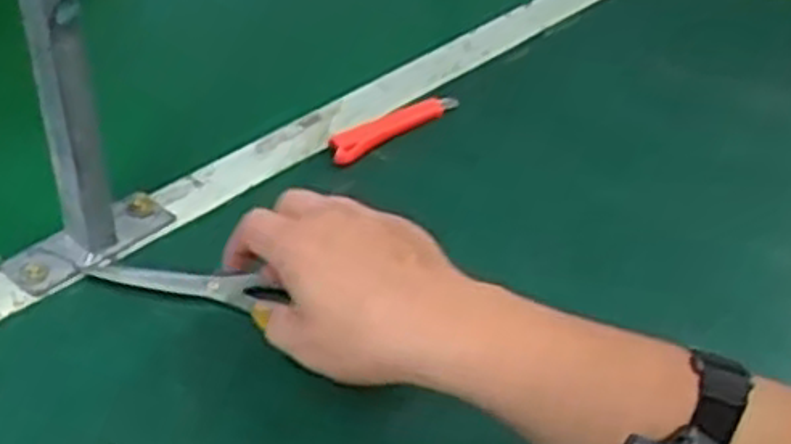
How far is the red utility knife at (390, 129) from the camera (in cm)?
74.3
